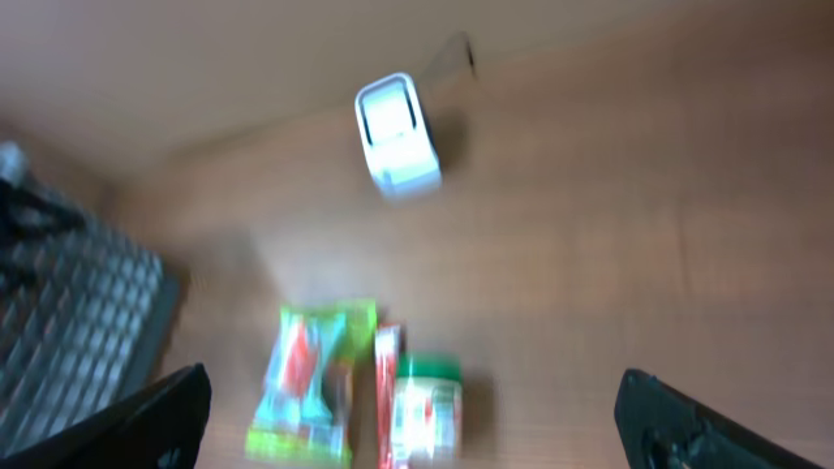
Suppose a lens blur is added that grows stronger with distance from the camera. Which of the white barcode scanner or the jar would be more blurred?
(A) the white barcode scanner
(B) the jar
A

If a person looks straight into the lens, is the jar on their right side relative to the green packet located at (x=296, y=434)?
(A) yes
(B) no
B

Which of the two gets the smaller horizontal pixel coordinate, the green packet located at (x=296, y=434) or the jar?
(A) the green packet
(B) the jar
A

A rangefinder aimed at the jar accidentally measured the white barcode scanner instead. Is the resulting reading for the jar too low or too high?
(A) too low
(B) too high
B

